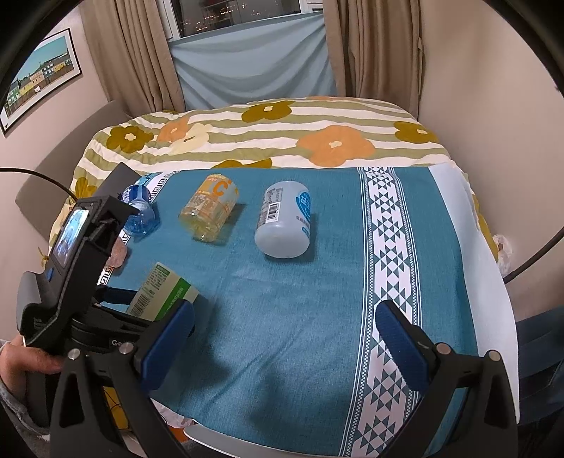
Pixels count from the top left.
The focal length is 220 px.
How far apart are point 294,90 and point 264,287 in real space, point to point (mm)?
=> About 1470 mm, straight-line.
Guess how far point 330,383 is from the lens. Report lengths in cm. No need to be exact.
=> Looks like 17 cm.
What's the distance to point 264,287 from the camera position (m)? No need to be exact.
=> Estimated at 0.24 m.
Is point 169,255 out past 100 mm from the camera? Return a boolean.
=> true
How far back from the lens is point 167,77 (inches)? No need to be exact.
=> The camera is 41 in from point 167,77.
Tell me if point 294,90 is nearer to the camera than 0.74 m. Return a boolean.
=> false
